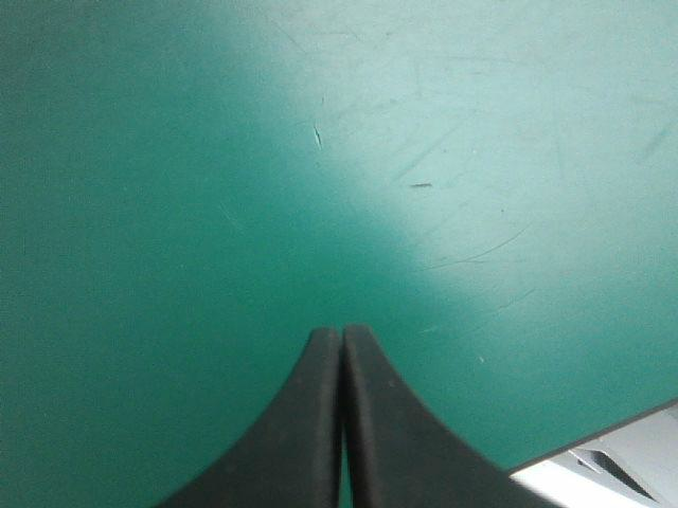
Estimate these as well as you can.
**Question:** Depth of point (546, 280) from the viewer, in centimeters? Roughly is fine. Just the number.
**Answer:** 22

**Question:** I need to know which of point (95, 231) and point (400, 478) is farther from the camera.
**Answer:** point (95, 231)

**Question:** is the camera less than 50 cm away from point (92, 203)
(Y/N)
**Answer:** Y

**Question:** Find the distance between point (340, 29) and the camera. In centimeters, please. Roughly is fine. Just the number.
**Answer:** 23

